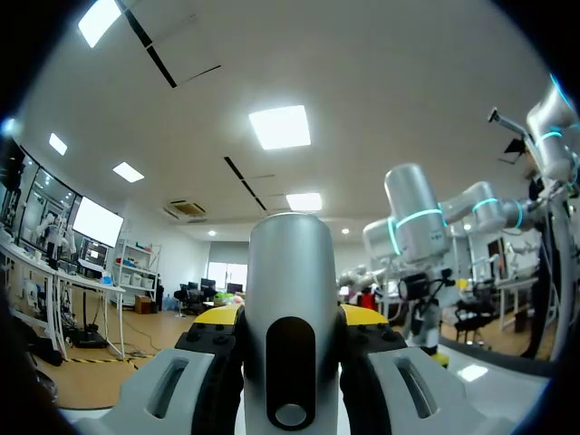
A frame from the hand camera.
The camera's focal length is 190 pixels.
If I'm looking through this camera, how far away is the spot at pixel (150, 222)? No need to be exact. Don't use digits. four hundred two centimetres
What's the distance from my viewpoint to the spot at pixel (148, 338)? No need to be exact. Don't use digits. one hundred seventy-four centimetres
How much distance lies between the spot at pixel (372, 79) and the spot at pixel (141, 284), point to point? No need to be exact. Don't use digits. five hundred forty-three centimetres
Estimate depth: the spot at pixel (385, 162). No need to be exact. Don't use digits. two hundred forty-two centimetres
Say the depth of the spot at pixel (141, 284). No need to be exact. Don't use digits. three hundred twenty-six centimetres
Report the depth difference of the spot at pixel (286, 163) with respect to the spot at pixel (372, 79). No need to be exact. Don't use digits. one hundred thirty-one centimetres
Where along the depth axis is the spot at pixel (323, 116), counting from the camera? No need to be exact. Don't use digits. one hundred eighty centimetres
